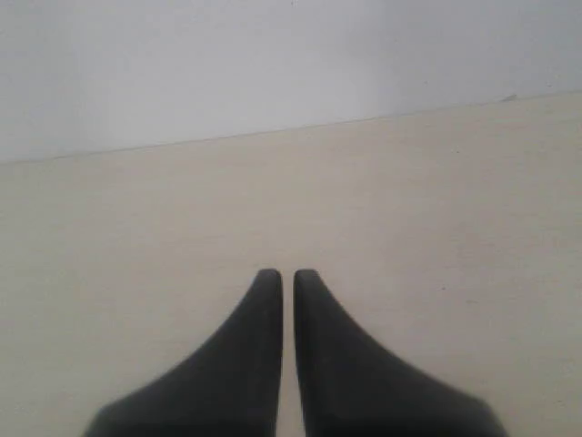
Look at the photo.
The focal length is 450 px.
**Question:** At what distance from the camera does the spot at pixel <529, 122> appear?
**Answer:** It's roughly 60.9 centimetres from the lens.

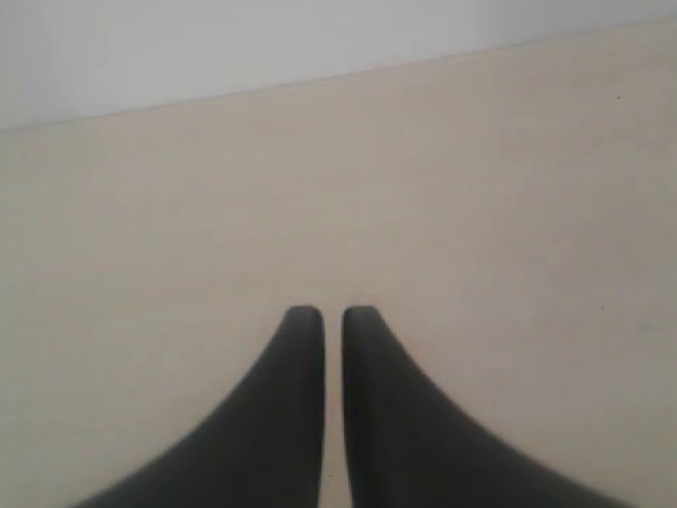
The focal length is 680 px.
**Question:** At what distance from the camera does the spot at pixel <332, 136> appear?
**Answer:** It's roughly 56.7 centimetres from the lens.

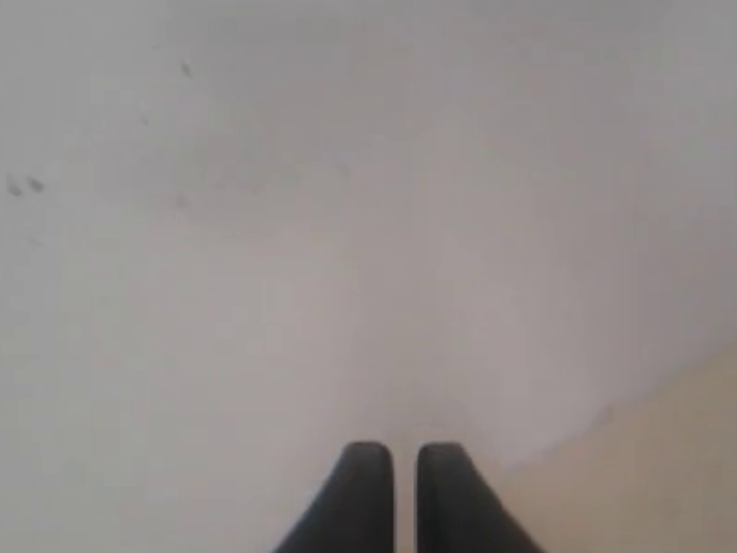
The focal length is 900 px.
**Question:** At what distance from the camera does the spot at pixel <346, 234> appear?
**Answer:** It's roughly 50.8 centimetres from the lens.

